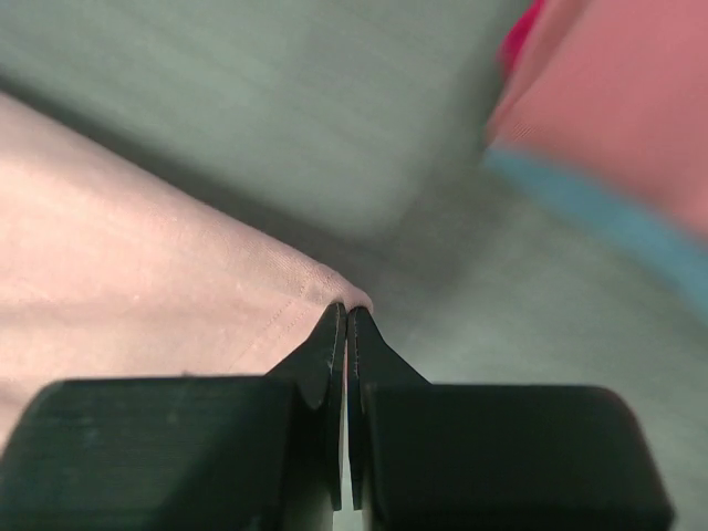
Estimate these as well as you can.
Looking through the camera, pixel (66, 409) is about 33 millimetres away.
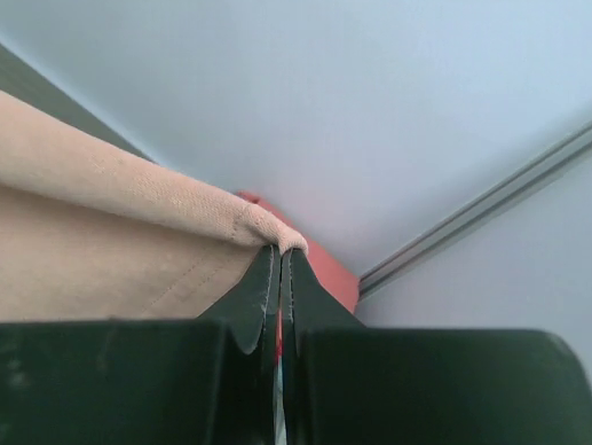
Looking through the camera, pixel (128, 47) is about 697 millimetres away.
